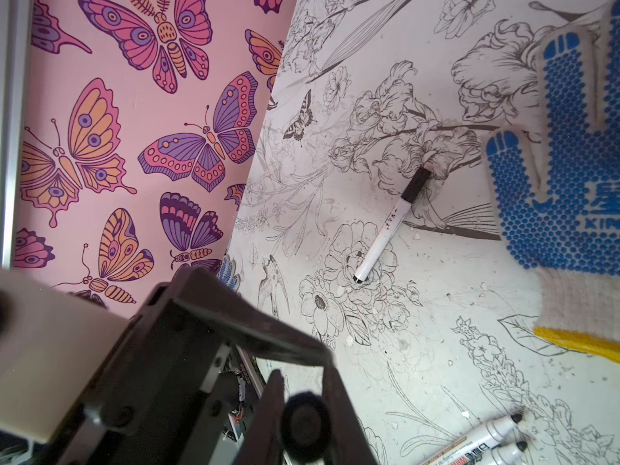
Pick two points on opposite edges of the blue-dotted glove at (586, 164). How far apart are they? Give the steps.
True span ≈ 20.2 cm
Edges: (586, 31), (586, 351)
Span in the image = 351 - 31 = 320 px
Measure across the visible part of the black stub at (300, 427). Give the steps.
True span ≈ 1.2 cm
Edges: (280, 427), (330, 427)
Span in the image = 330 - 280 = 50 px
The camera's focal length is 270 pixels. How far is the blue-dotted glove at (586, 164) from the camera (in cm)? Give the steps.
Depth = focal length × true span / span in the image = 270 × 20.2 / 320 = 17.0 cm
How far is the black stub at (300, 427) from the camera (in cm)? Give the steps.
Depth = focal length × true span / span in the image = 270 × 1.2 / 50 = 6.5 cm
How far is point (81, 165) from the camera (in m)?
0.50
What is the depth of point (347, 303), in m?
0.34
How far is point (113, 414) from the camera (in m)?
0.11
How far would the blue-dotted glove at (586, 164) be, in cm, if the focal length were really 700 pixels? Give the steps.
Depth = focal length × true span / span in the image = 700 × 20.2 / 320 = 44.2 cm
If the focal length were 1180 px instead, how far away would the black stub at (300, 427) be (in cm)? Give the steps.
Depth = focal length × true span / span in the image = 1180 × 1.2 / 50 = 28.3 cm
